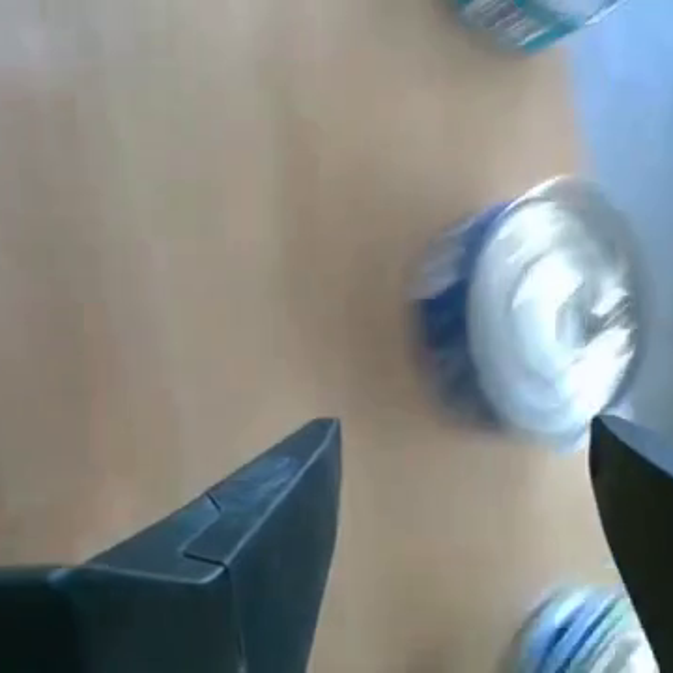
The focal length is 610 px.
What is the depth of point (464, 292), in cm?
18.8
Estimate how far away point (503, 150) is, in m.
0.234
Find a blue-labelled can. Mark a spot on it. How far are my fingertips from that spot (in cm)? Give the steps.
Where the fingertips would meet: at (476, 441), depth: about 10.9 cm
Blue-labelled can: at (528, 307), depth: about 19.2 cm
Ahead = object depth - fingertip depth = 19.2 - 10.9 = 8.3 cm
Right of the fingertips: about 2.4 cm
Down from the fingertips: about -2.8 cm
Straight-line distance = sqrt(ahead^2 + right^2 + down^2) = sqrt(8.3^2 + 2.4^2 + (-2.8)^2) = 9.1 cm
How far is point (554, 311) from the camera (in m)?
0.197
